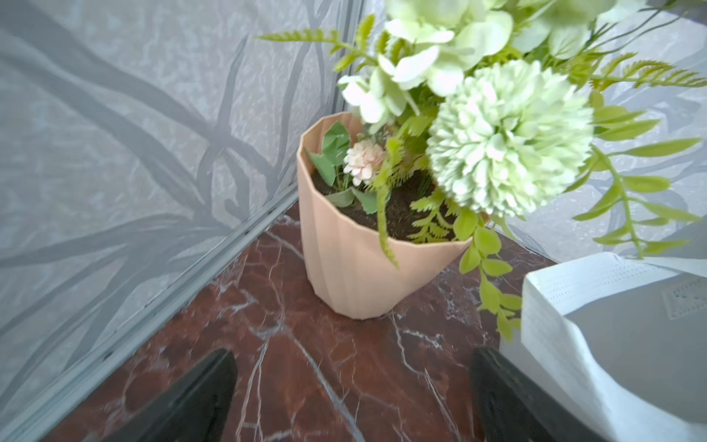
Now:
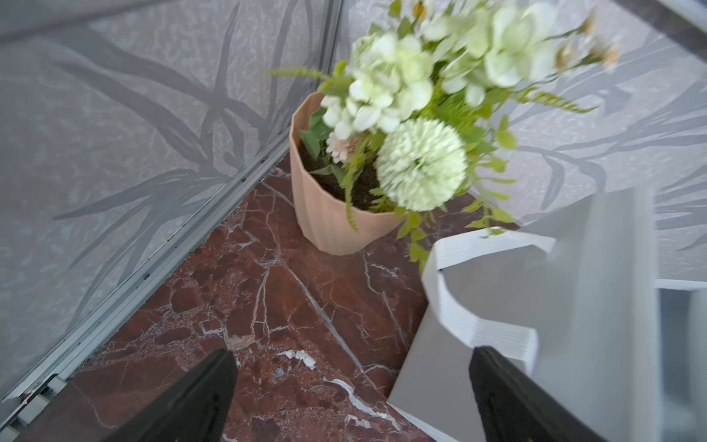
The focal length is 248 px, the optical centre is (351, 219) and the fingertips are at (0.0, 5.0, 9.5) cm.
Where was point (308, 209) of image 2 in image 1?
[321, 250]
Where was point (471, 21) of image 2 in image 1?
out of view
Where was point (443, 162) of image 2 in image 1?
[557, 117]
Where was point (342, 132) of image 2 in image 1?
[371, 111]
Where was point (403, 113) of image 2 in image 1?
[468, 61]
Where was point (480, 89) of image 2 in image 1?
[573, 31]
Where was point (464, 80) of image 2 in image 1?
[547, 23]
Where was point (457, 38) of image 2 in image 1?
out of view
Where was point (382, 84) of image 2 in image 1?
[433, 19]
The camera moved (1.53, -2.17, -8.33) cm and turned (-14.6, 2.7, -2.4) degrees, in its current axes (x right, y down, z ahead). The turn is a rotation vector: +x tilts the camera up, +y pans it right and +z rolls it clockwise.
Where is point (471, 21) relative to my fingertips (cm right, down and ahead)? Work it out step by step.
Match in image 1: out of view, so can't triangulate
Depth ≈ 17.0 cm
Right of the camera ≈ 8.3 cm
Down from the camera ≈ -12.8 cm
Offset = (right, down, depth) − fingertips = (8.3, -12.8, 17.0) − (0.0, 5.0, 9.5) = (8.3, -17.8, 7.5) cm
Between the fingers? no
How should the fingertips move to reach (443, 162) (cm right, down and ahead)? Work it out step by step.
Match in image 1: (557, 117)
Lens distortion: small
Without the rotation = (557, 117) rotated by (14.6, -2.7, 2.4) degrees = (572, 49)
Parallax in x = 572 − 443 = 129 px
Pixels from centre = 572 − 351 = 221 px
Depth = (focal length × move right − pixels from centre × move ahead) ÷ parallax = (248 × 1.53 − 221 × (-8.33)) ÷ 129 = (379.44 − (-1840.93)) ÷ 129 = 2220.37 ÷ 129 = 17.2 cm
Right of the camera ≈ 6.4 cm
Down from the camera ≈ -3.7 cm
Offset = (right, down, depth) − fingertips = (6.4, -3.7, 17.2) − (0.0, 5.0, 9.5) = (6.4, -8.7, 7.7) cm
Between the fingers? no
